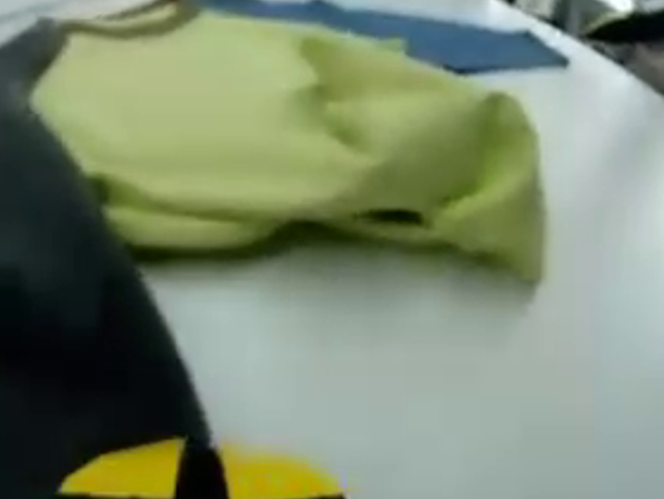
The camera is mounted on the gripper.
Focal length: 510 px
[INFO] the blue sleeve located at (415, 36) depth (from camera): 43.8 centimetres.
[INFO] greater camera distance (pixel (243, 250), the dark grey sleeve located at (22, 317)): Pixel (243, 250).
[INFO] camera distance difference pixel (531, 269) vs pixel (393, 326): 3.2 centimetres.
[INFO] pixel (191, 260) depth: 18.4 centimetres.
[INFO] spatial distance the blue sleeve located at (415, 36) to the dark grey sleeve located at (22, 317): 41.4 centimetres.
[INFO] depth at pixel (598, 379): 20.1 centimetres.
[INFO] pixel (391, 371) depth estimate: 17.6 centimetres.
